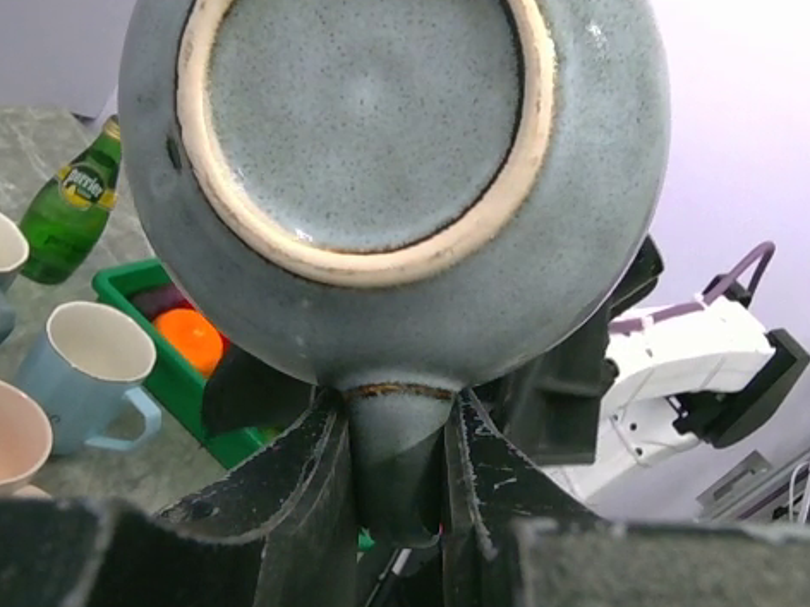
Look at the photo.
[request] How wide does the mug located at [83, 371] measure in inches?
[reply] 3.8
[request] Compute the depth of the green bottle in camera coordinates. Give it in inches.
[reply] 25.0
